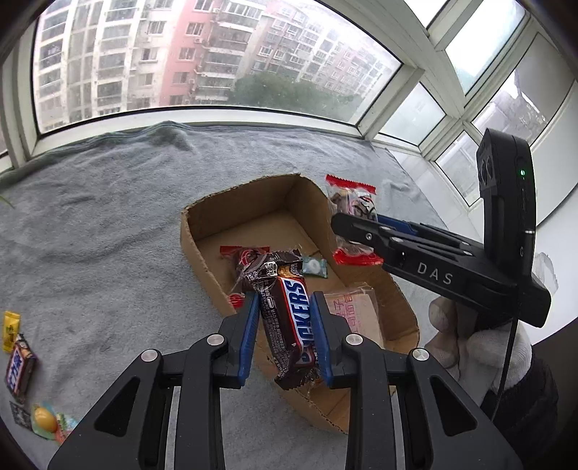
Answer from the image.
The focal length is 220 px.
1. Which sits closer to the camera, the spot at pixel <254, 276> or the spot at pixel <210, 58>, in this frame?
the spot at pixel <254, 276>
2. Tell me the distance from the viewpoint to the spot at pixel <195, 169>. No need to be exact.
around 295 millimetres
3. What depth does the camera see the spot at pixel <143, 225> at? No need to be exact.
around 218 millimetres
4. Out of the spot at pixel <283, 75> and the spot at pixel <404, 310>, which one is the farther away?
the spot at pixel <283, 75>
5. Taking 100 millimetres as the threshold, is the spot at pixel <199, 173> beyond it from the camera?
yes
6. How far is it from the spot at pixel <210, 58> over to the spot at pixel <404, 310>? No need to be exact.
around 490 millimetres
